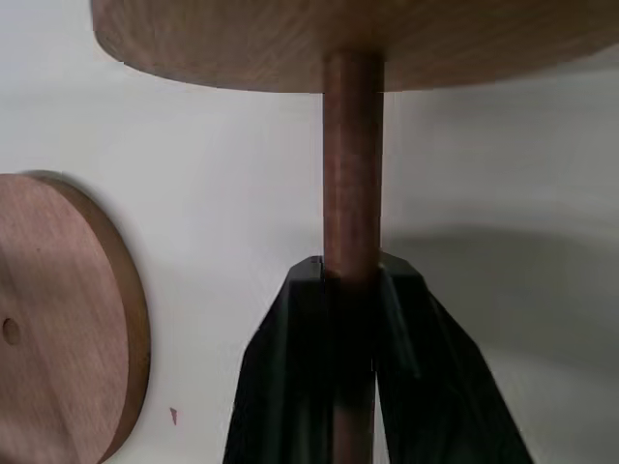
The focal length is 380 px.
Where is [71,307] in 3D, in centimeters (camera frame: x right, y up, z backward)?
(-10.5, -3.4, -17.0)

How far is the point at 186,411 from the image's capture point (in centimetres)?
16.3

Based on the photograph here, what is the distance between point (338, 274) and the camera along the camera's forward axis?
0.076 m

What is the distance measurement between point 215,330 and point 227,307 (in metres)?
0.012

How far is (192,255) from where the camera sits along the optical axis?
15.6 centimetres

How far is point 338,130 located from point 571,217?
76mm

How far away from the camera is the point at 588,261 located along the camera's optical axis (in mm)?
106

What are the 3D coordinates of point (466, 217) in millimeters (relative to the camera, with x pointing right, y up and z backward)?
(47, 4, -110)

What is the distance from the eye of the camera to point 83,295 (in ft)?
0.546

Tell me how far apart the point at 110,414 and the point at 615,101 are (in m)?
0.211

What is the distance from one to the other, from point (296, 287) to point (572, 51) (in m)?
0.072

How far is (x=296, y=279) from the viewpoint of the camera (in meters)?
0.077

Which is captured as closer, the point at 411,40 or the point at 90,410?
the point at 411,40

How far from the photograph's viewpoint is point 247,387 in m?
0.062

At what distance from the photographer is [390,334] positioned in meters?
0.067

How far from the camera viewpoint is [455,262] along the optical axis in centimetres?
11.3

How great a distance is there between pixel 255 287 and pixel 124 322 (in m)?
0.060

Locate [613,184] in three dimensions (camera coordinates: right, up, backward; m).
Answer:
(0.083, 0.013, -0.101)

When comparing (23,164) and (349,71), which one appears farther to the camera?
(23,164)

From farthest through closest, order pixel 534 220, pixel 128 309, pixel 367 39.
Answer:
pixel 128 309
pixel 534 220
pixel 367 39

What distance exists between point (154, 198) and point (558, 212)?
0.479ft

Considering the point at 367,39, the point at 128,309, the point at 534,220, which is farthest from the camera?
the point at 128,309

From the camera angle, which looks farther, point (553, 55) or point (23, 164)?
point (23, 164)
